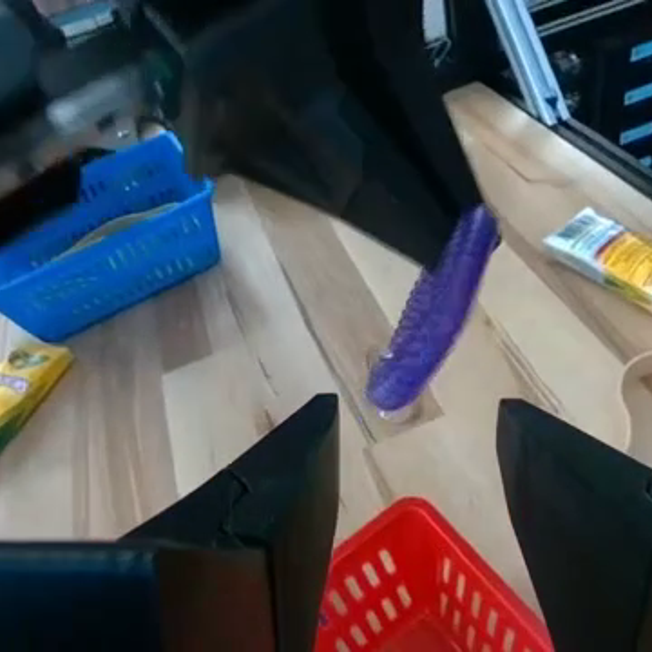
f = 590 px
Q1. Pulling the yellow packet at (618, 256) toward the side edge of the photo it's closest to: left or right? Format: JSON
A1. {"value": "right"}

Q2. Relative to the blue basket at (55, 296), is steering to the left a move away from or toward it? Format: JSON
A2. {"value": "toward"}

